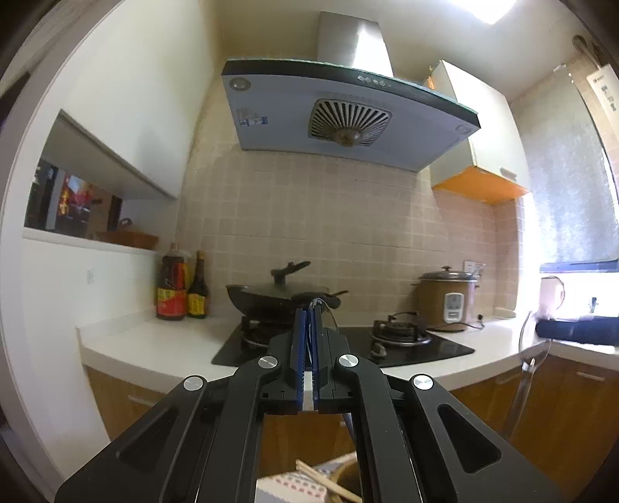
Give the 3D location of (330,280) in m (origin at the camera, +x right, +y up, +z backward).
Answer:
(0.094, -0.105, -1.028)

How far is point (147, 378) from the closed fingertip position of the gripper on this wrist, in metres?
0.465

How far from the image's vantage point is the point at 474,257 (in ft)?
3.734

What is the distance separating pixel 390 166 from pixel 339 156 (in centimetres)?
27.0

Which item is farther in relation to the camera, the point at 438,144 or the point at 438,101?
the point at 438,144

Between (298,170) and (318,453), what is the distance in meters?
1.059

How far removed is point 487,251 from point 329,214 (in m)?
1.017

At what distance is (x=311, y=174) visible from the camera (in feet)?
3.446

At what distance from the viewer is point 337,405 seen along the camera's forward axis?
0.068 meters

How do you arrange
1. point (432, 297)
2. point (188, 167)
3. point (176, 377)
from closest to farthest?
point (176, 377)
point (432, 297)
point (188, 167)

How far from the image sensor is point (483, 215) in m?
1.168

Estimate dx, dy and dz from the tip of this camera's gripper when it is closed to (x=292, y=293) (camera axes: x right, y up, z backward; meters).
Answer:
(-0.045, -0.063, -0.495)

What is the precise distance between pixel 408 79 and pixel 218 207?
145.4 cm

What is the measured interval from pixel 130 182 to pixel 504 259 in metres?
1.942

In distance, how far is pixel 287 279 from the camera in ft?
3.314

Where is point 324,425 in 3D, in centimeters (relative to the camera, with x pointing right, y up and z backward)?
(3.1, -35.6, -41.1)

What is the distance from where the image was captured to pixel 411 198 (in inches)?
43.54

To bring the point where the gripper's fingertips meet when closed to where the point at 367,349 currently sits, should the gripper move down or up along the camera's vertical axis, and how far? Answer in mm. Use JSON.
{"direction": "down", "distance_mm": 231}

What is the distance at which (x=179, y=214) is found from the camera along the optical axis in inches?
37.85

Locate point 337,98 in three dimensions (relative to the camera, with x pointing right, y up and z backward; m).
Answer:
(0.094, 0.535, -0.674)

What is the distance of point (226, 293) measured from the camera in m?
0.969

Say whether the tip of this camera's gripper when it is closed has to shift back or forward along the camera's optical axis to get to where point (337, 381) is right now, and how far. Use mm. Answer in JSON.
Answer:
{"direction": "back", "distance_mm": 55}

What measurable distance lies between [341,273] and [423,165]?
686mm

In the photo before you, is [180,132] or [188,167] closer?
[180,132]

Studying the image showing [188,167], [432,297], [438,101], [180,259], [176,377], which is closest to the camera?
[176,377]

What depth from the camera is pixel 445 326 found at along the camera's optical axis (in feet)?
2.675
